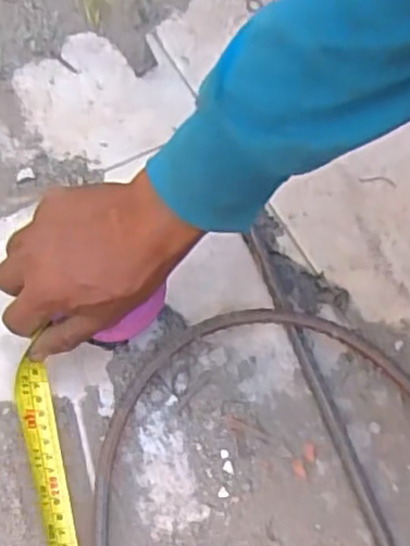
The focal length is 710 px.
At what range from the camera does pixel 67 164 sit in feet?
1.94

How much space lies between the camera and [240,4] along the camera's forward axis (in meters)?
0.68

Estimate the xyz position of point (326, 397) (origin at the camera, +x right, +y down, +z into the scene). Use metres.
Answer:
(0.086, 0.089, 0.492)

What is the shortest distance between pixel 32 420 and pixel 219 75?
242 millimetres

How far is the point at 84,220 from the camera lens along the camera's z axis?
44.3 cm

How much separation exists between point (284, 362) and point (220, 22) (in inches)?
12.71

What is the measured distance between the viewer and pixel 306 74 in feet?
1.19

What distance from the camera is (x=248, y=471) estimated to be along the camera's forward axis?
472 millimetres

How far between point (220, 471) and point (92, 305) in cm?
14.5

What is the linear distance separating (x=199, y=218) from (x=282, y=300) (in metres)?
0.14

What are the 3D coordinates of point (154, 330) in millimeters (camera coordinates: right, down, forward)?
(-37, 44, 521)

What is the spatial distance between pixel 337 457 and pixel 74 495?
0.18 meters

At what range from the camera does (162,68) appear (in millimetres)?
647

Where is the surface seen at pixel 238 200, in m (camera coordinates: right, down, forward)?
(0.019, -0.039, 0.410)

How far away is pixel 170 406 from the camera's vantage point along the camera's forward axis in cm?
49.4

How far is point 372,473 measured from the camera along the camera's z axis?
478mm

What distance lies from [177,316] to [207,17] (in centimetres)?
29.4

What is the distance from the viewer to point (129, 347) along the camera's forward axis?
51.2 cm
